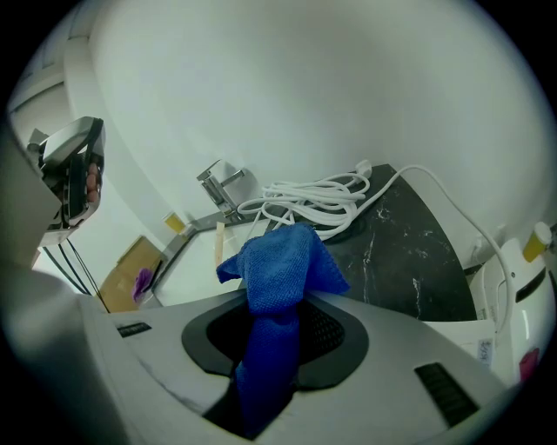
Prompt: For this image, determine the depth of the blue cloth near <281, 266>. In m, please. Answer in JSON.
Response: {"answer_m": 0.089}

Prompt: For this image, determine the depth of the spot at pixel <318, 300>. In m, please. Answer in JSON.
Response: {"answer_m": 0.080}

Prompt: For this image, determine the depth of the spot at pixel <359, 224>. In m, please. Answer in JSON.
Response: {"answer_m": 0.202}

Prompt: For this image, determine the depth of the spot at pixel <327, 165>. In m, please. Answer in JSON.
Response: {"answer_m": 0.346}

Prompt: For this image, determine the depth of the spot at pixel <208, 232>. In m, please. Answer in JSON.
Response: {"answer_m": 0.517}

Prompt: For this image, determine the depth of the spot at pixel <260, 295>. In m, please. Answer in JSON.
Response: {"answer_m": 0.081}

Prompt: Which of these is closer to the viewer: the spot at pixel <232, 241> or the spot at pixel <192, 230>? Answer in JSON.
Response: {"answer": "spot at pixel <232, 241>"}

Prompt: What is the Euclidean distance between the blue cloth near <281, 266> and the spot at pixel <232, 241>? In m, please. Answer in JSON.
Response: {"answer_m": 0.357}

